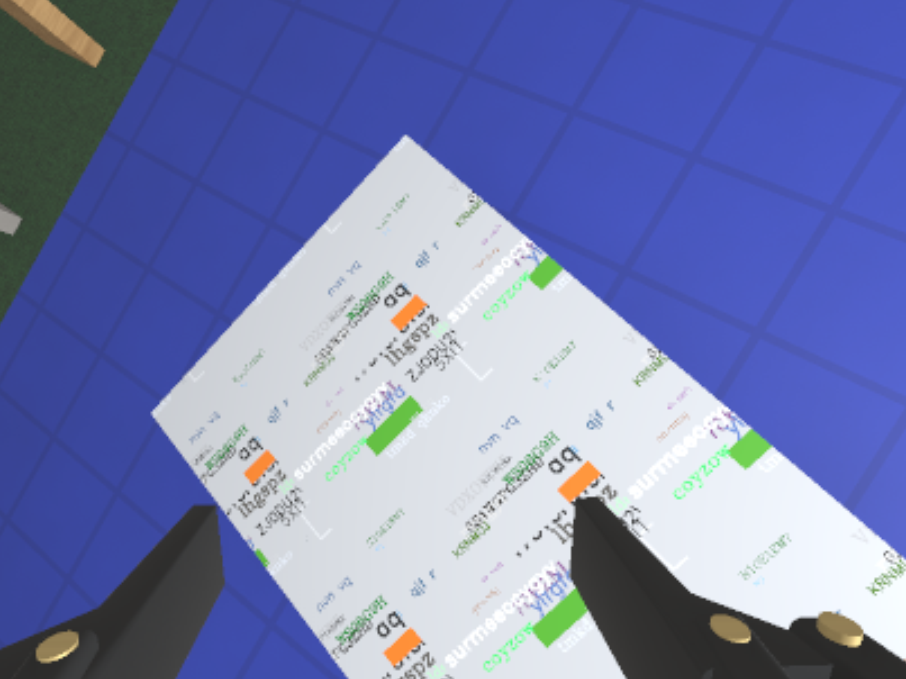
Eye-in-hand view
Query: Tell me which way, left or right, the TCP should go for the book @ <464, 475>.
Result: Right.
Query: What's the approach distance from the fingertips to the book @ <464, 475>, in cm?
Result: 4.3 centimetres.
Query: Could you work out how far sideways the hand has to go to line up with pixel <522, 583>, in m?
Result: Right by 0.037 metres.
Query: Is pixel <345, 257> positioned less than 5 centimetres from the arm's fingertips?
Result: No.
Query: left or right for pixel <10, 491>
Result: Left.
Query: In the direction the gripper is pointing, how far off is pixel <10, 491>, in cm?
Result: 13.0 centimetres.
